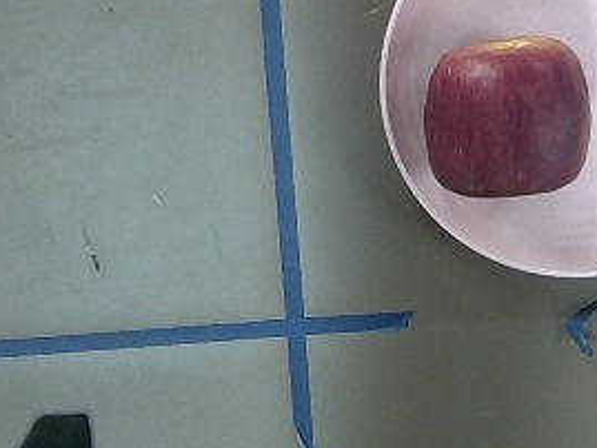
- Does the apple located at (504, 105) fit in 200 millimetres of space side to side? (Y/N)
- Y
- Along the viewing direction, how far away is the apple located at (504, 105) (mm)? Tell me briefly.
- 444 millimetres from the camera.
